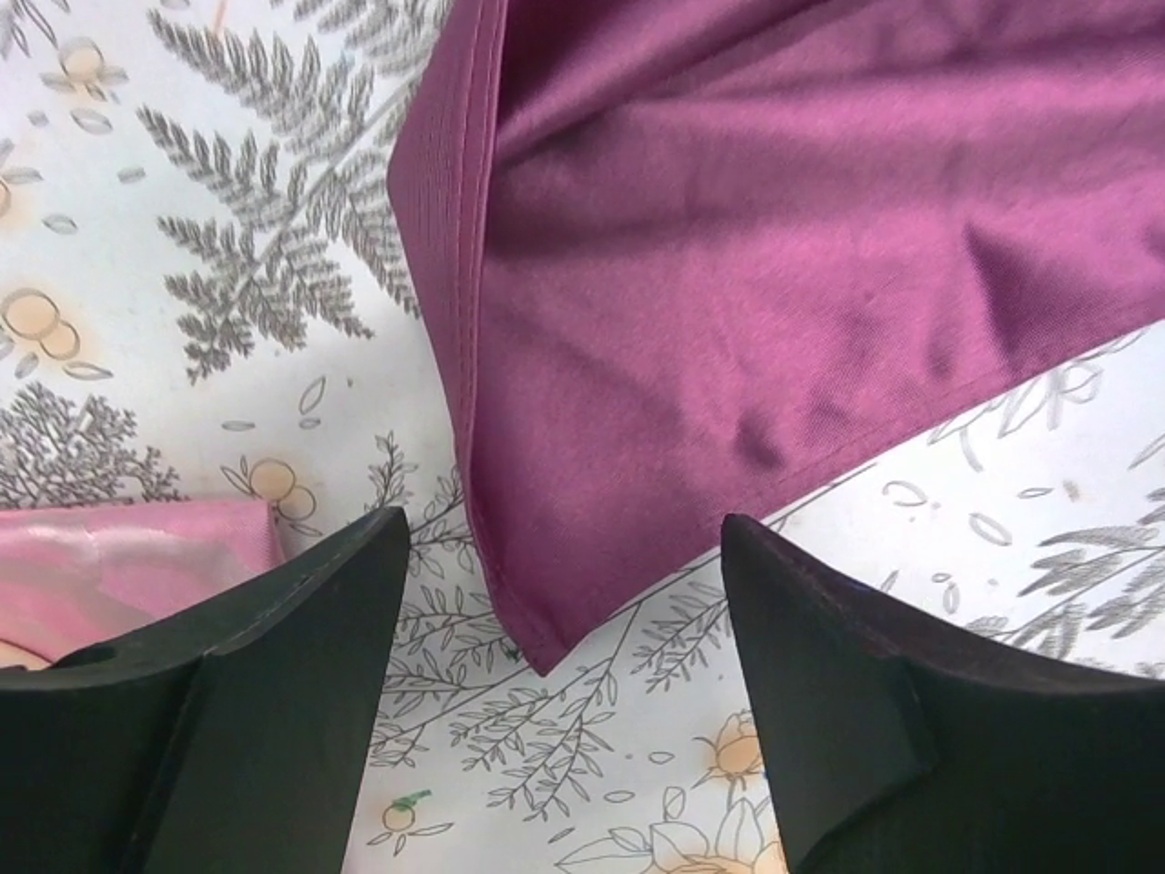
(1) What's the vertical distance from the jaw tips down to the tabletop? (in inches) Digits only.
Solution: 0.7
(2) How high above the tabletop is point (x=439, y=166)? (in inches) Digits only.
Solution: 0.6
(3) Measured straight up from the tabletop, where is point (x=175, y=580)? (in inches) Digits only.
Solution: 0.7
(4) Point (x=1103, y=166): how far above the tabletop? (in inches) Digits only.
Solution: 0.0
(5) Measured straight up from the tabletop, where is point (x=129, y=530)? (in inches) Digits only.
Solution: 0.7
